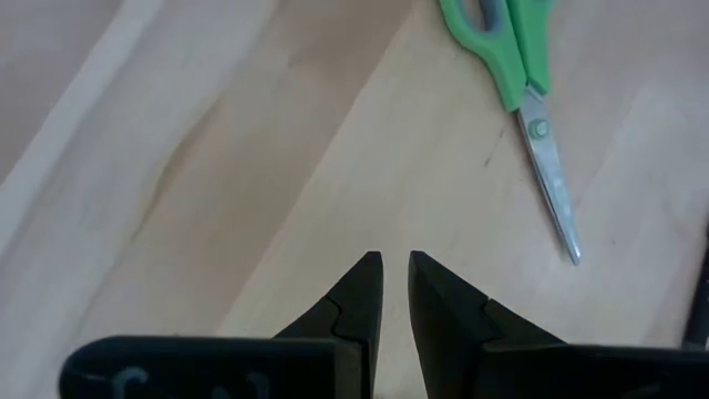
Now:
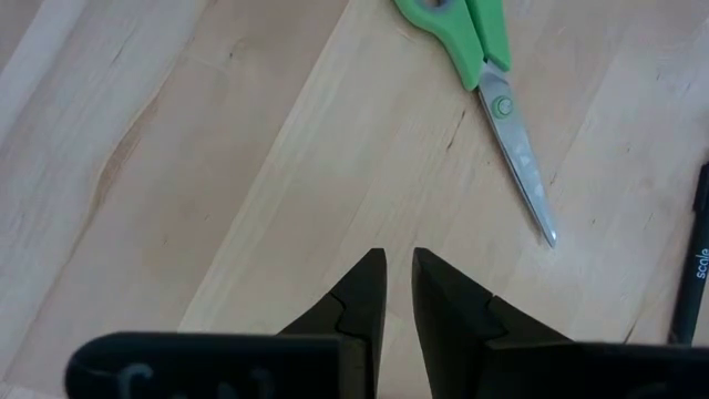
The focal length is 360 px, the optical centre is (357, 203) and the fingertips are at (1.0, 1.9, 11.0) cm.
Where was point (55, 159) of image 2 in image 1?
[125, 149]
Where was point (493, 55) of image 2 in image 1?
[534, 80]
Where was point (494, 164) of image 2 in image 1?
[526, 181]
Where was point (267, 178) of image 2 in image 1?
[313, 189]
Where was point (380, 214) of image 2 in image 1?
[415, 229]
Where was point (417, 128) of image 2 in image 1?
[457, 144]
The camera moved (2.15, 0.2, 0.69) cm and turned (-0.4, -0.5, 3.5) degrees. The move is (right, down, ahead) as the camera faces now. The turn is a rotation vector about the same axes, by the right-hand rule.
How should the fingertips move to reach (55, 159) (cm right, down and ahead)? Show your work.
Same point in image 1: (125, 149)
Lens distortion: small
With the camera's turn undone = (125, 149) rotated by (0.4, 0.5, -3.5) degrees = (126, 161)
Disparity in x = 126 - 55 = 71 px
Pixels from centre = 126 - 357 = -231 px
Depth = (focal length × move right - pixels from centre × move ahead) / disparity = (360 × 2.15 - (-231) × 0.69) / 71 = (774 - (-159.39)) / 71 = 933.39 / 71 = 13.1 cm
Right of the camera = (x - centre x) × depth / focal length = (55 - 357) × 13.1 / 360 = -11.0 cm
Down from the camera = (y - centre y) × depth / focal length = (159 - 203) × 13.1 / 360 = -1.6 cm
Offset = (right, down, depth) - fingertips = (-11.0, -1.6, 13.1) - (1.0, 1.9, 11.0) = (-12.0, -3.5, 2.1) cm
Between the fingers? no
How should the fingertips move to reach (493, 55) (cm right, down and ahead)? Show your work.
Same point in image 1: (534, 80)
Lens distortion: small
With the camera's turn undone = (534, 80) rotated by (0.4, 0.5, -3.5) degrees = (530, 66)
Disparity in x = 530 - 493 = 37 px
Pixels from centre = 530 - 357 = 173 px
Depth = (focal length × move right - pixels from centre × move ahead) / disparity = (360 × 2.15 - 173 × 0.69) / 37 = (774 - 119.37) / 37 = 654.63 / 37 = 17.7 cm
Right of the camera = (x - centre x) × depth / focal length = (493 - 357) × 17.7 / 360 = 6.7 cm
Down from the camera = (y - centre y) × depth / focal length = (55 - 203) × 17.7 / 360 = -7.3 cm
Offset = (right, down, depth) - fingertips = (6.7, -7.3, 17.7) - (1.0, 1.9, 11.0) = (5.7, -9.2, 6.7) cm
Between the fingers? no
